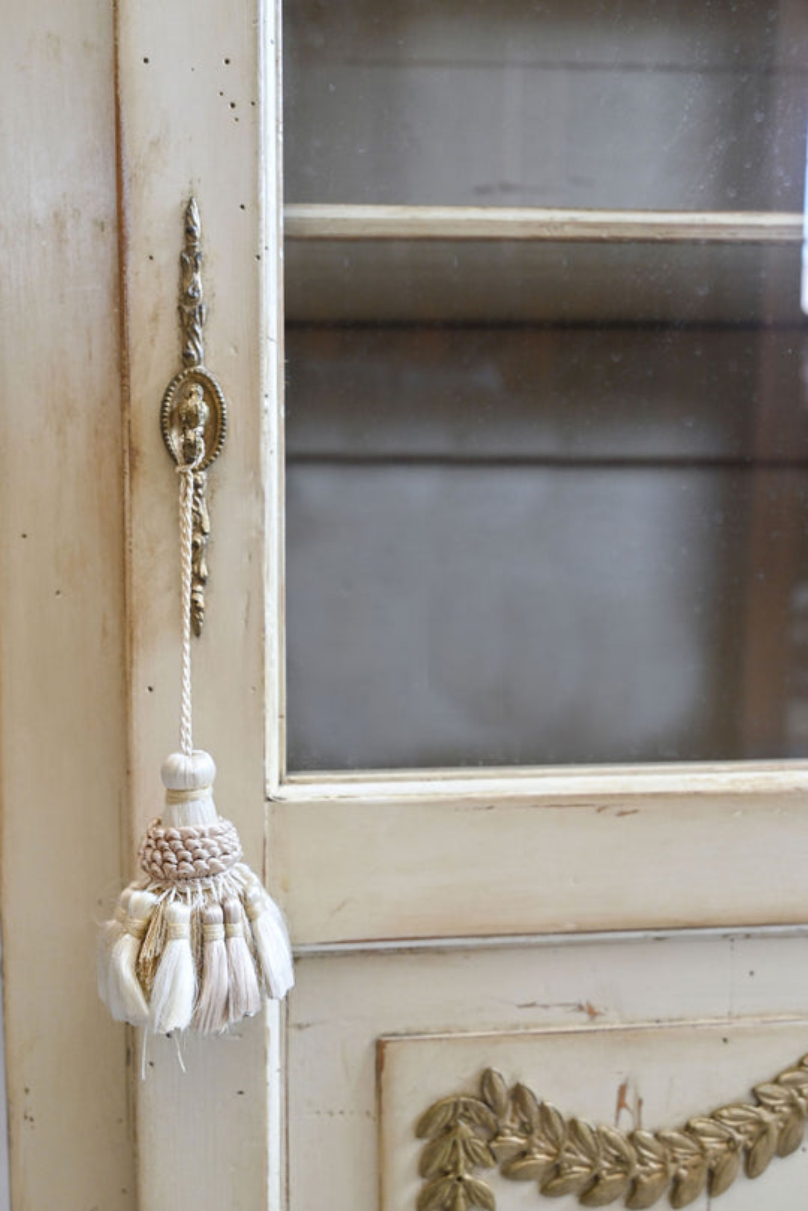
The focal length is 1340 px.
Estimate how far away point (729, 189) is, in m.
0.494
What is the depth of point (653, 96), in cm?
49.0
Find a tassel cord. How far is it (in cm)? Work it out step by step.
Position in the image: (186, 599)
Edges: (186, 464), (186, 755)
Size in the image = 755 - 464 = 291 px
True size ≈ 9.5 cm
Depth = focal length × true size / size in the image = 1340 × 9.5 / 291 = 43.7 cm
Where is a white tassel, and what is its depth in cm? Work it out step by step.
Position in the image: (174, 975)
Edges: (169, 1033), (180, 901)
Size in the image = √((180 - 169)² + (1033 - 901)²) = 132 px
True size ≈ 4.1 cm
Depth = focal length × true size / size in the image = 1340 × 4.1 / 132 = 41.6 cm
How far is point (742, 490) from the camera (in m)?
0.507
